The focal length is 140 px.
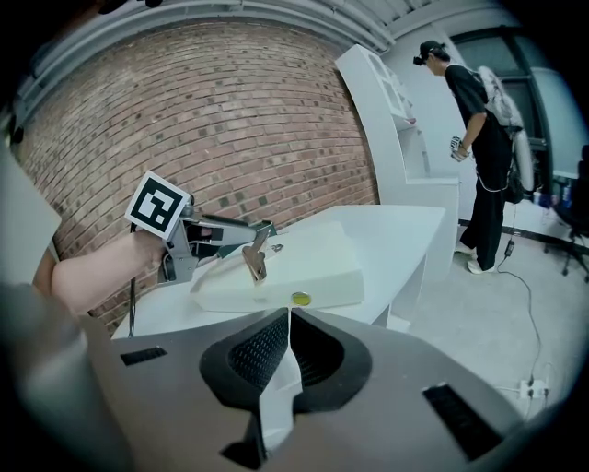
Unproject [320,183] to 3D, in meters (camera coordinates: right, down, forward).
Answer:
(0.175, -0.350, 0.823)

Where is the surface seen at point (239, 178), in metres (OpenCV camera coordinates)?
(-0.251, -0.293, 0.607)

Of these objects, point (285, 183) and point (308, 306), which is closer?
point (308, 306)

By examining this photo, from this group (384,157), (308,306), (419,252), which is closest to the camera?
(308,306)

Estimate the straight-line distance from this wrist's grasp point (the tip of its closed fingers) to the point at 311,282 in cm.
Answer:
7.6

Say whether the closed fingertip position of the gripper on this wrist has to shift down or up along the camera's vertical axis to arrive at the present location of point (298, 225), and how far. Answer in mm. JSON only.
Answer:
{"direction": "up", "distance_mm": 126}

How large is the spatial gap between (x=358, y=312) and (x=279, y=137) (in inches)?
32.63

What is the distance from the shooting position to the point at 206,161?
522 mm

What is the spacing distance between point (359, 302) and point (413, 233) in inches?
10.45

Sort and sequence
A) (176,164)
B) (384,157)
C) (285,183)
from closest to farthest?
(176,164), (285,183), (384,157)

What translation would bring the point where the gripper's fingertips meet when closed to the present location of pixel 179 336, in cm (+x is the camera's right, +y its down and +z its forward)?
(-5.3, -0.2, -5.4)

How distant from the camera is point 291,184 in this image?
28.94 inches

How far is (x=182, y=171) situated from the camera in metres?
0.482

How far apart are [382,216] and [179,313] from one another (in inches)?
28.12

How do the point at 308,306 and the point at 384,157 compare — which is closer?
the point at 308,306

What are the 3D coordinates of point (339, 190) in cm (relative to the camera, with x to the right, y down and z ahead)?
(32.0, -34.2, 90.1)

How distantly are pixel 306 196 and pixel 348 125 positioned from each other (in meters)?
0.722

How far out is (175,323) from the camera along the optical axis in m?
0.249

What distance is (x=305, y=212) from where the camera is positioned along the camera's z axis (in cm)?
80.5

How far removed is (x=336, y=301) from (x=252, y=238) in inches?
6.58

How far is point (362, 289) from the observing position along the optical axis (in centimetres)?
16.9

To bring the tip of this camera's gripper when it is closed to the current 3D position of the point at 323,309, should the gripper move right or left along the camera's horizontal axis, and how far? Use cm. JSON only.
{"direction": "right", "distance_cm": 5.3}

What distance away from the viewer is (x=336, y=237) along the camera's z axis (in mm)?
259

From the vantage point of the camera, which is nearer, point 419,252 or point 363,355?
point 363,355

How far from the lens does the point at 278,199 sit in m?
0.717

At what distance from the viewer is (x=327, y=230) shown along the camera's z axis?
304 millimetres

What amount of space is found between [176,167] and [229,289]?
622 mm
